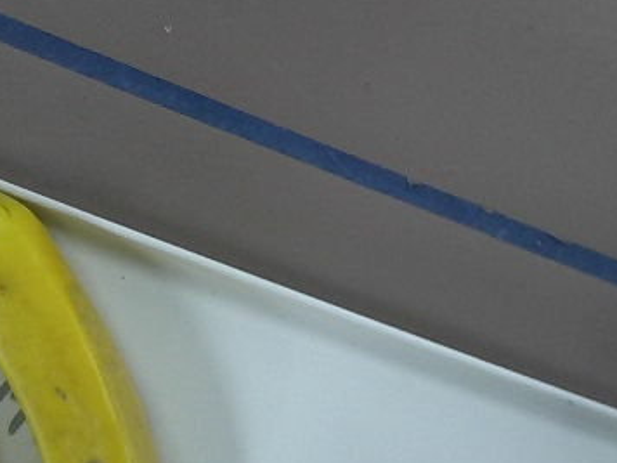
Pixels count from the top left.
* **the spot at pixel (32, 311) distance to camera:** 26.2 centimetres
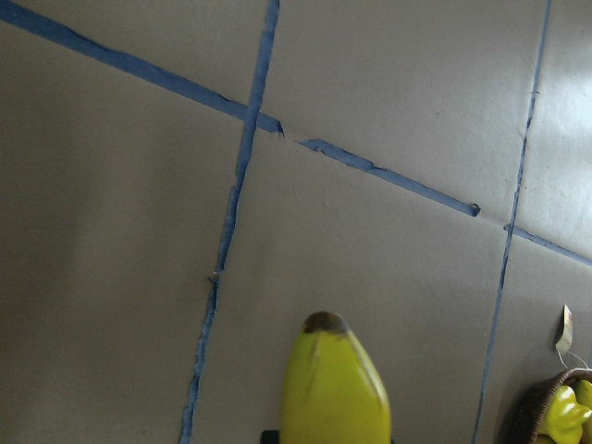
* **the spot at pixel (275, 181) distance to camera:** 30.1 centimetres
